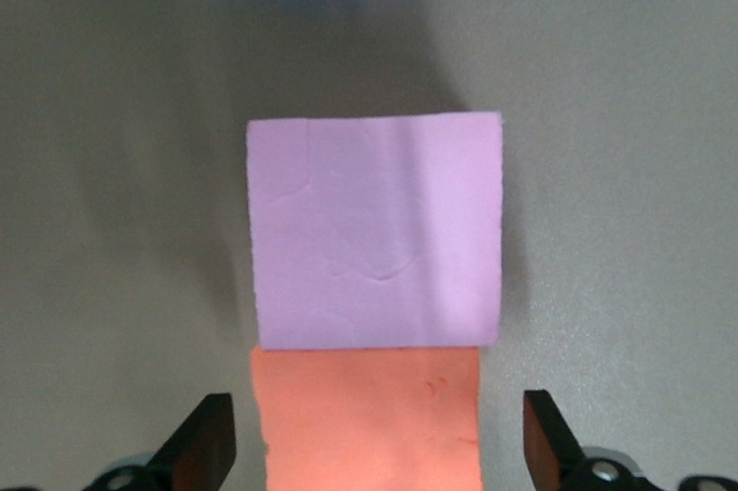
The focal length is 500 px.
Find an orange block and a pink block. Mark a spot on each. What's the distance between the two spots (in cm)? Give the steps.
Orange block: at (369, 434), depth ~ 13.2 cm
Pink block: at (375, 229), depth ~ 12.5 cm
Difference in the image plane ~ 5.5 cm
Depth difference = 13.2 - 12.5 = 0.7 cm
Distance = sqrt(difference in the image plane**2 + depth difference**2) = sqrt(5.5**2 + 0.7**2) = 5.5 cm
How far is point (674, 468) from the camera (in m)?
0.19
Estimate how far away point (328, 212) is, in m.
0.12
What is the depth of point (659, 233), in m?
0.18
